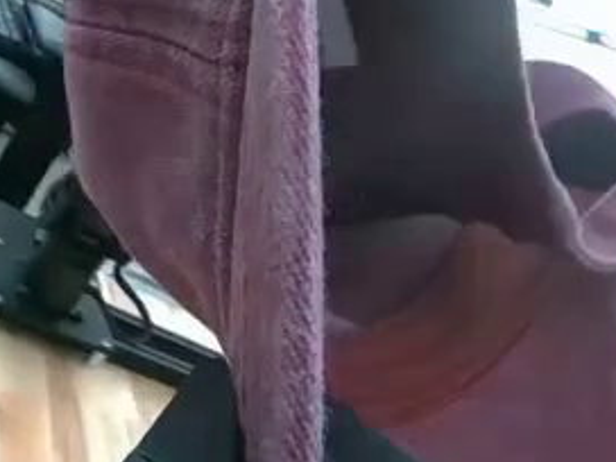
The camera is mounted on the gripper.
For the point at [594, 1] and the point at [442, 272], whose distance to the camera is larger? The point at [594, 1] is deeper.
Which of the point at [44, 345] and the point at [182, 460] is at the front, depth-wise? Going with the point at [182, 460].
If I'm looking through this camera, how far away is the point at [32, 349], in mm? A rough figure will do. 582 millimeters or so.
